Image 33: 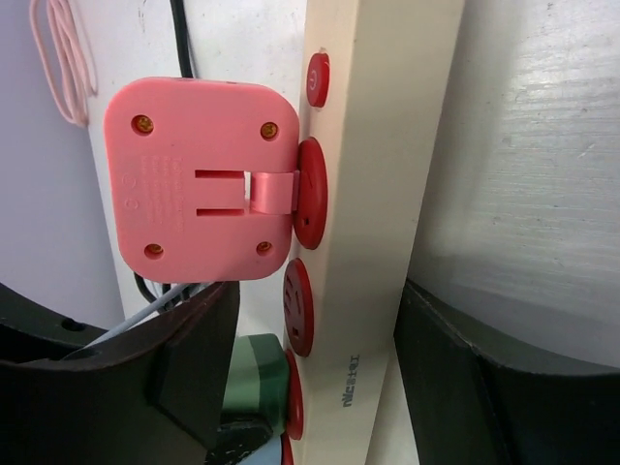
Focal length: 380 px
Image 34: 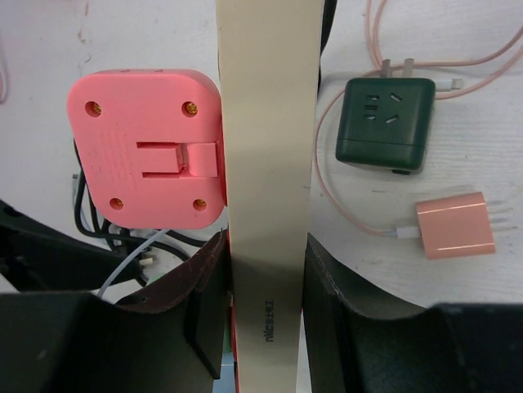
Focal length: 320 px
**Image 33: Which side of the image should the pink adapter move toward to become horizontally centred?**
right

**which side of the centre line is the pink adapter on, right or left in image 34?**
left

